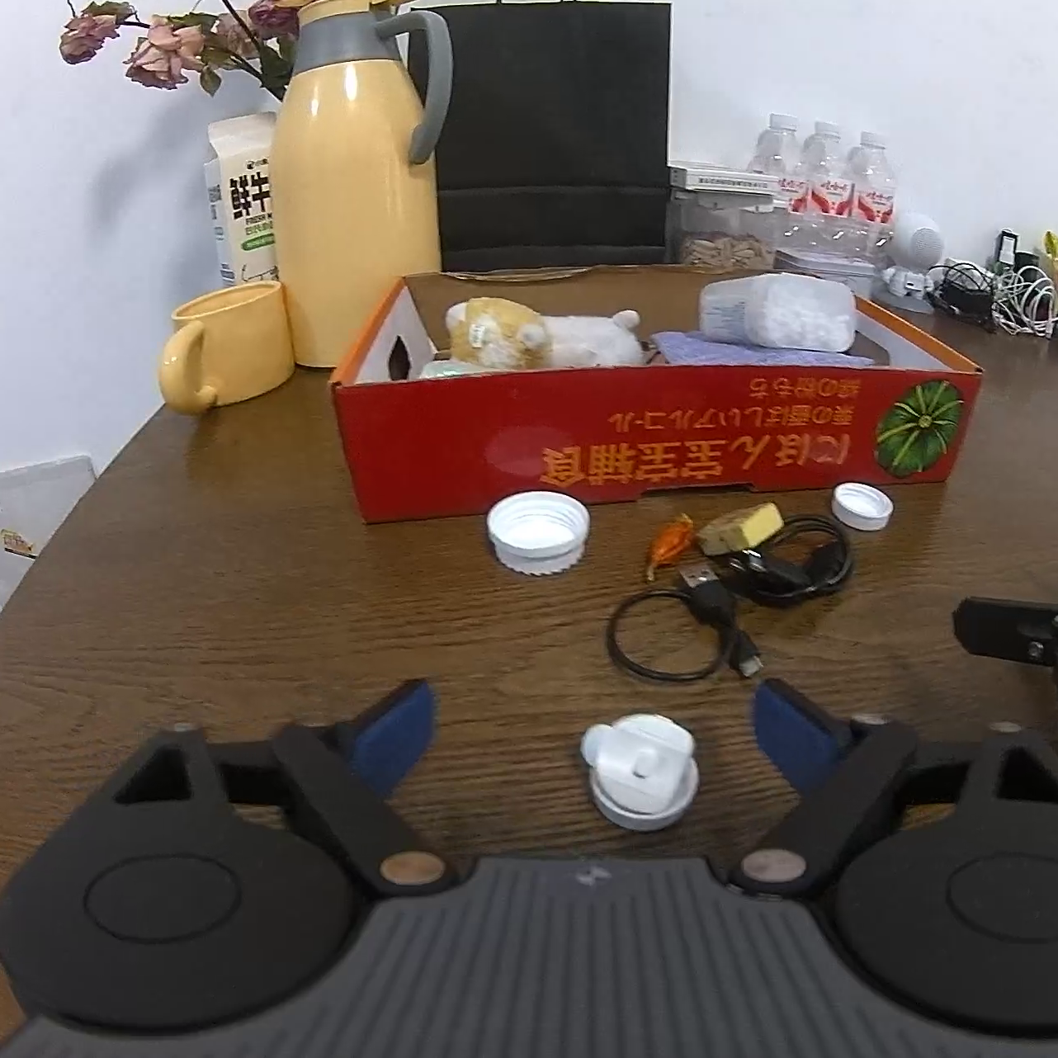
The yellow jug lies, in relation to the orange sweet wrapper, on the left side of it in the image.
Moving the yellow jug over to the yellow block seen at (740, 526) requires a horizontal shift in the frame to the right.
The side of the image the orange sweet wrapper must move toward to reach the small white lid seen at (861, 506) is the right.
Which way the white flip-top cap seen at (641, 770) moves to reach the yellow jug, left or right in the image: left.
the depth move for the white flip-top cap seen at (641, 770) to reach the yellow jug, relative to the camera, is farther
